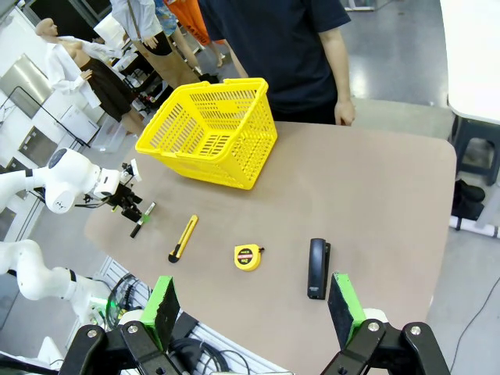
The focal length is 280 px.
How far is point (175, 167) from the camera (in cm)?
80.5
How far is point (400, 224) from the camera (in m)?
0.525
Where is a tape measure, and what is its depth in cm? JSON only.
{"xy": [247, 254], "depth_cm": 62.7}
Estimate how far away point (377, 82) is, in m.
1.954
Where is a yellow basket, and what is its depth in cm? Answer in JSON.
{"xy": [212, 133], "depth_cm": 93.0}
